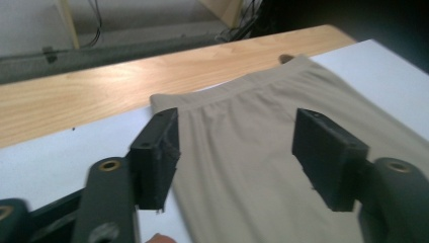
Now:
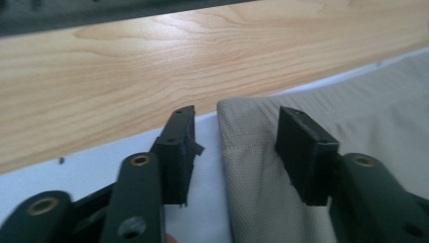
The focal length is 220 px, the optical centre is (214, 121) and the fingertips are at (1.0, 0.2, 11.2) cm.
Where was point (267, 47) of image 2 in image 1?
[181, 76]
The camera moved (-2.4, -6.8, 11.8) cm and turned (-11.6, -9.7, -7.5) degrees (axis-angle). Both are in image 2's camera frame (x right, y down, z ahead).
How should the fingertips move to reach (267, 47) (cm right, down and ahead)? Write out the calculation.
Match in image 1: (181, 76)
Lens distortion: small
Corrected for the turn = (181, 76) rotated by (11.6, 9.7, 7.5) degrees = (227, 26)
Shift in x = 227 - 267 = -40 px
Pixels from centre = 227 - 214 = 13 px
Depth = (focal length * move right - pixels from centre * move ahead) / shift = (220 * (-2.4) - 13 * 11.8) / (-40) = (-528 - 153.4) / (-40) = -681.4 / (-40) = 17.0 cm
Right of the camera = (x - centre x) * depth / focal length = (267 - 214) * 17.0 / 220 = 4.1 cm
Down from the camera = (y - centre y) * depth / focal length = (47 - 121) * 17.0 / 220 = -5.7 cm
Offset = (right, down, depth) - fingertips = (4.1, -5.7, 17.0) - (1.0, 0.2, 11.2) = (3.1, -5.9, 5.8) cm
Is that point where the fingertips would close? no
